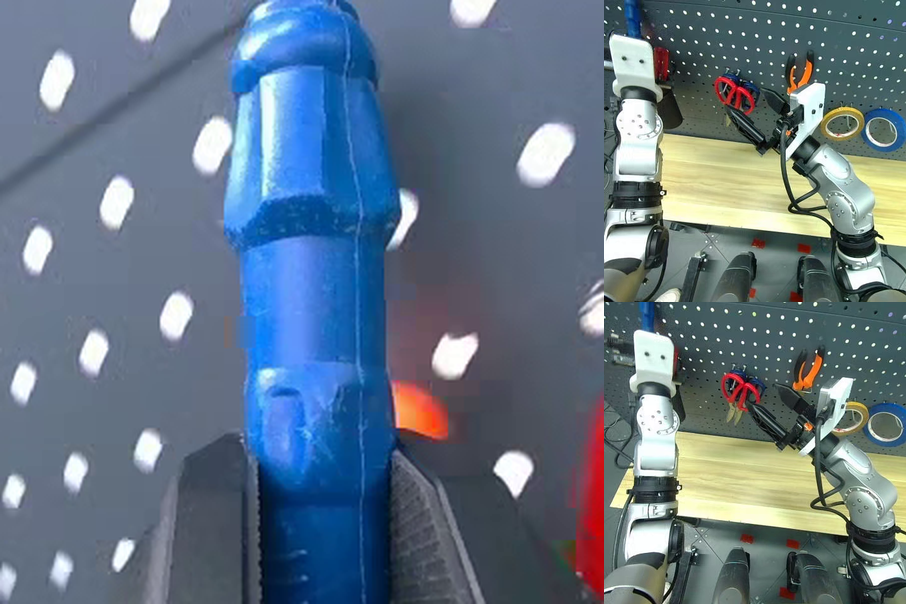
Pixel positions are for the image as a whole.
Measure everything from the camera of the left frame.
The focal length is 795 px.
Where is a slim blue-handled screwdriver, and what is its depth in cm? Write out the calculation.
Location: (314, 403)
Edges: (247, 425), (392, 425)
Apparent size = 392 - 247 = 145 px
Real size ≈ 1.7 cm
Distance from the camera = focal length * real size / apparent size = 795 * 1.7 / 145 = 9.3 cm
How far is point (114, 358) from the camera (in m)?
0.169
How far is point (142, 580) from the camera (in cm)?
7.1
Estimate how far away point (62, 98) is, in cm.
15.2
